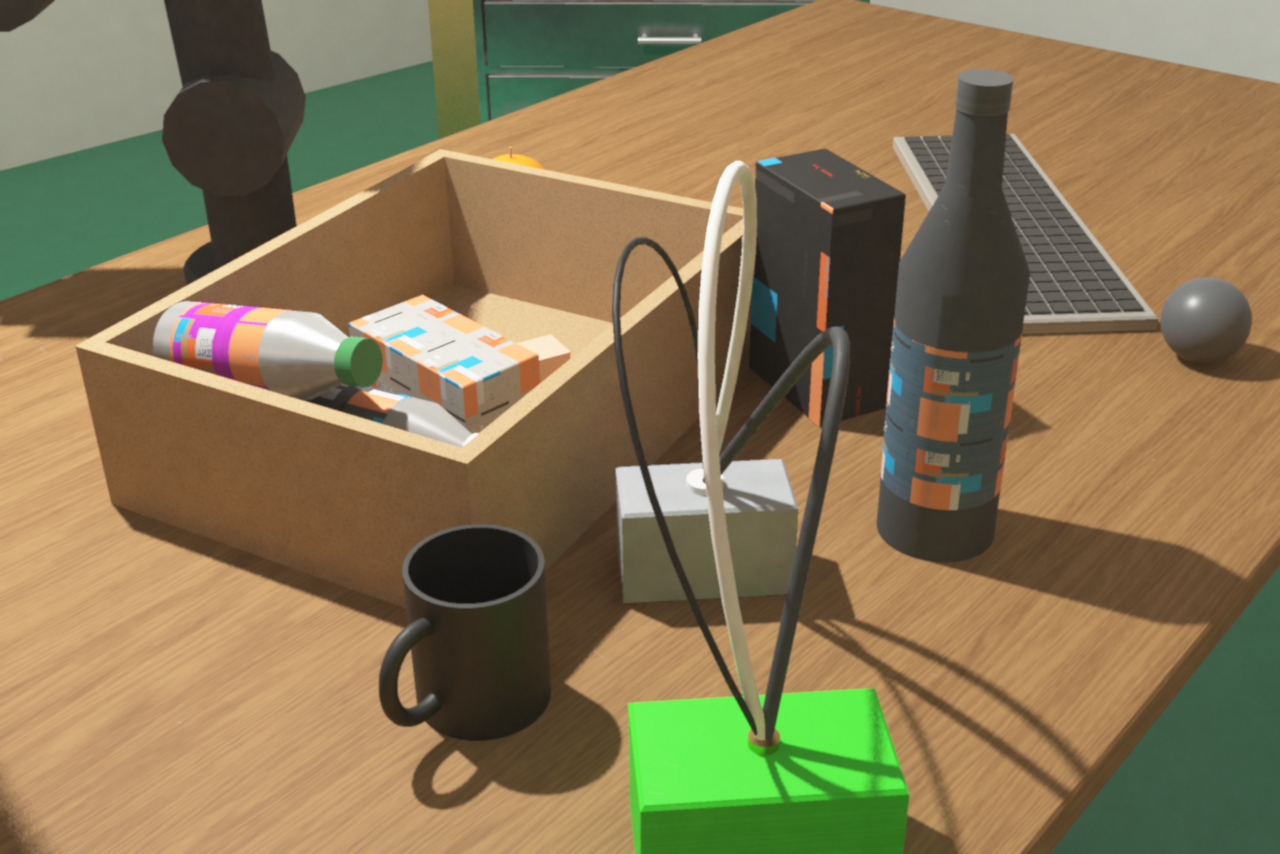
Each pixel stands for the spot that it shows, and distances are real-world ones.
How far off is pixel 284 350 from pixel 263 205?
34.5 cm

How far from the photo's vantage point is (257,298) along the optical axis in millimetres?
1071

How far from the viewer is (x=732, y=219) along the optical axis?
1.126 m

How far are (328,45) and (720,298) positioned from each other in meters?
3.769

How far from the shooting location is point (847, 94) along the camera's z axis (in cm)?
173.6

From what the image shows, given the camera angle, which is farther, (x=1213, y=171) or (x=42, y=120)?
(x=42, y=120)

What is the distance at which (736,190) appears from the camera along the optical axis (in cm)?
148.3

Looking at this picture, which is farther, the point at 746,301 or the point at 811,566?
the point at 811,566

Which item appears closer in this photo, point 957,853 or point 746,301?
point 957,853

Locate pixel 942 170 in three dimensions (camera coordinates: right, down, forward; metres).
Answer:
(0.301, -0.256, 1.487)

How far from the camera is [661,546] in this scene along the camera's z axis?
88.7 cm

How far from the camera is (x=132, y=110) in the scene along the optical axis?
4203 mm

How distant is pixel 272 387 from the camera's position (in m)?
0.927

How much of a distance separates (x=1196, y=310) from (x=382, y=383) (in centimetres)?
61.0

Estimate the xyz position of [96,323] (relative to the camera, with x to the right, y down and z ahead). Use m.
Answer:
(-0.452, -0.086, 1.242)

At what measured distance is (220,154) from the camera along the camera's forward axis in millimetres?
1171

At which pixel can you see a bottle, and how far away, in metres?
(266, 348), 0.916 metres

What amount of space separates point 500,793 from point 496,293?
0.589 meters
